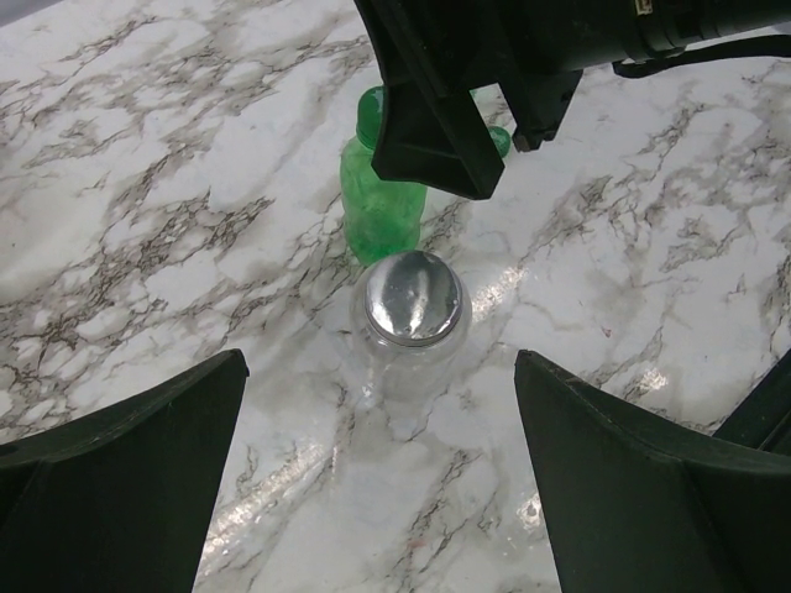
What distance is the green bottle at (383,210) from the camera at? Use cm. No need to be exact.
31
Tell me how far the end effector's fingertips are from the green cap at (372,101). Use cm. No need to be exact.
17
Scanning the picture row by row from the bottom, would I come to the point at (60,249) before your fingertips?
no
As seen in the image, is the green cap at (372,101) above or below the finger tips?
above
